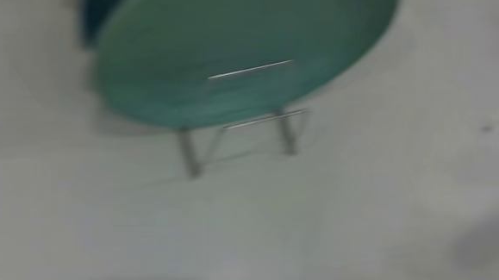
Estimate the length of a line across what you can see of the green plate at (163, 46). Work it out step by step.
Actual size ≈ 18.5 cm
Edge pixels: (97, 62), (354, 62)
Size in the image = 354 − 97 = 257 px
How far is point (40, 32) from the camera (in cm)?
44.2
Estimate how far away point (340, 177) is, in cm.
44.5
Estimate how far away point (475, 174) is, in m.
0.46
